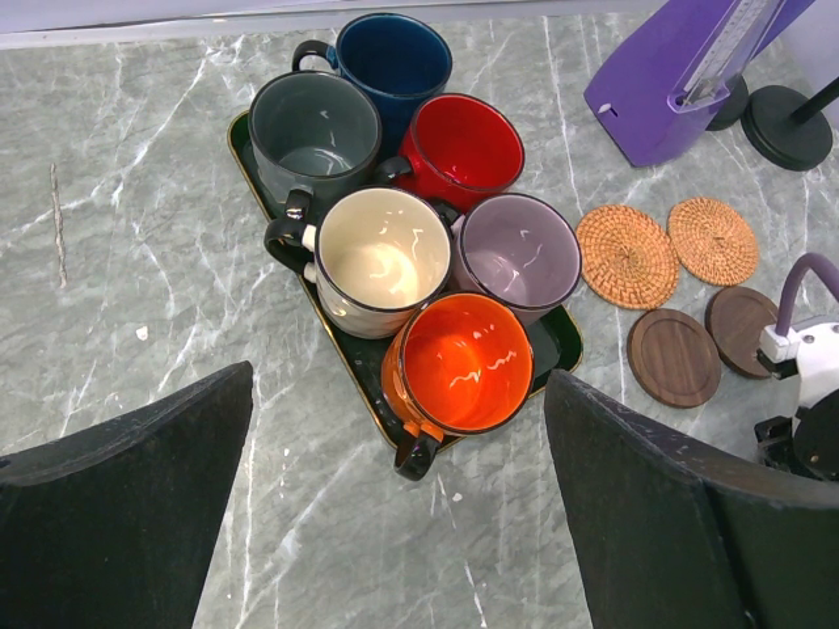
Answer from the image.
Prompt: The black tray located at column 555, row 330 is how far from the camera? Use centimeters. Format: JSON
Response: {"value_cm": 43.0}

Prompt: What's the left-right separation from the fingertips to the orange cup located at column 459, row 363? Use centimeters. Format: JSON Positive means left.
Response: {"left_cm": -3.6}

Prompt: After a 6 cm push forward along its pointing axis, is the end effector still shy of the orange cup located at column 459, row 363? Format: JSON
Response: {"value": true}

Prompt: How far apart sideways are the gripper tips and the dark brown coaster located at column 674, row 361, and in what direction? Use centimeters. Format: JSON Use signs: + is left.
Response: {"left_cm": -22.8}

